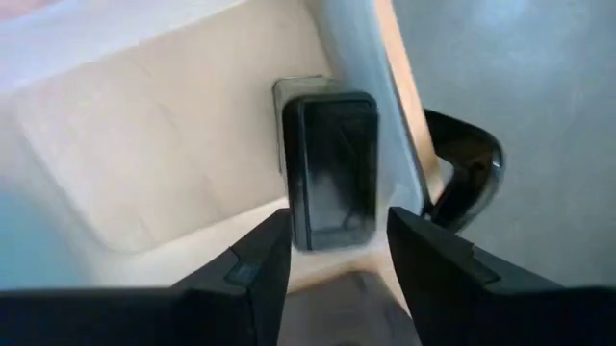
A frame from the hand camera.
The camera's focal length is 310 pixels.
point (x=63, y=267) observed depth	19.4 cm
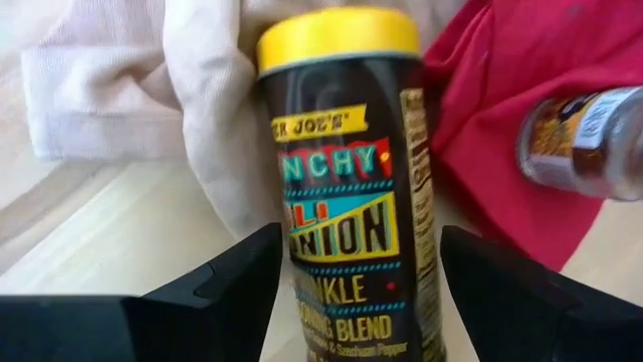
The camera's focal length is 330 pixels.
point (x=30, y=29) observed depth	10.8 cm
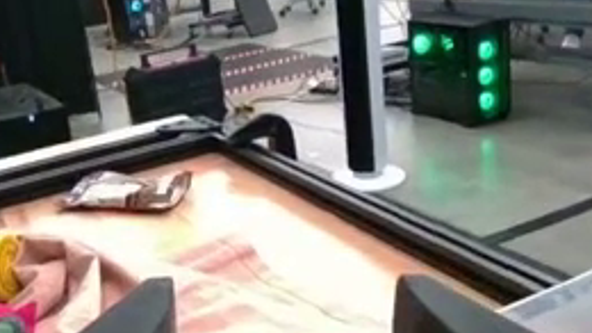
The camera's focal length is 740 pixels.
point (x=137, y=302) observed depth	9.1 cm
